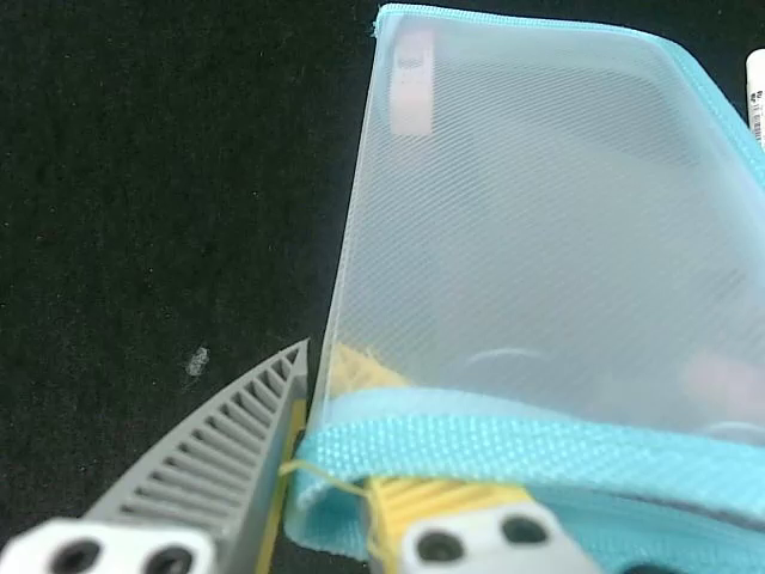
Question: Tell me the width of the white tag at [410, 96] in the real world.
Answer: 17 mm

